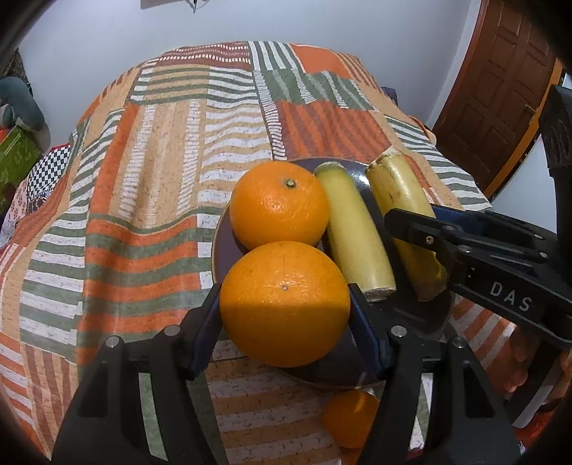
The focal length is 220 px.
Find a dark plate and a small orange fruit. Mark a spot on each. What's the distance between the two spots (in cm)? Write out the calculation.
Dark plate: at (342, 368), depth ~ 11.1 cm
Small orange fruit: at (279, 200), depth ~ 12.4 cm
Offset across the image ~ 10.7 cm
Depth offset = 12.4 - 11.1 = 1.3 cm
Straight-line distance = sqrt(offset across the image**2 + depth offset**2) = sqrt(10.7**2 + 1.3**2) = 10.8 cm
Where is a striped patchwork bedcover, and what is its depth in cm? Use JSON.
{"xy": [114, 255], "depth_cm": 13.0}
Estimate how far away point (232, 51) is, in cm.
32.2
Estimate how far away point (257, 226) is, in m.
0.124
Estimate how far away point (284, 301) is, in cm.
8.3
